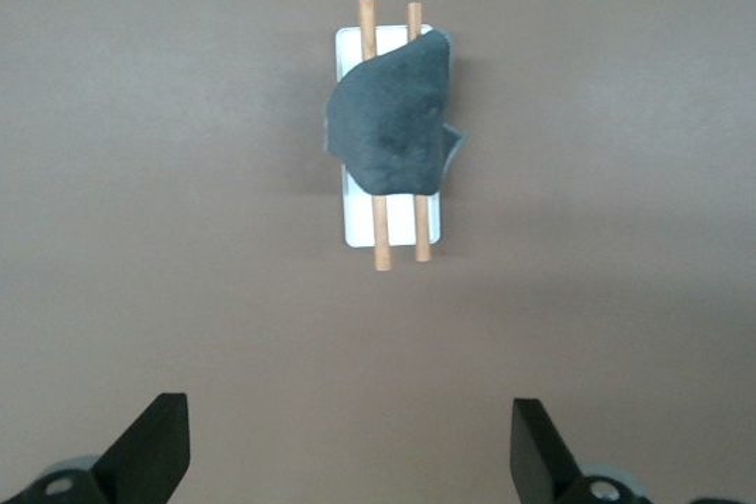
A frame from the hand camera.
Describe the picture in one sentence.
A dark blue-grey cloth lies over two light wooden sticks on a white rectangular object on a plain brownish surface, with two black gripper fingers at the bottom of the view.
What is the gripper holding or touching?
The gripper isn't holding or touching anything.
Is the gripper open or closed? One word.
Open
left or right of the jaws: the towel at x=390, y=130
right
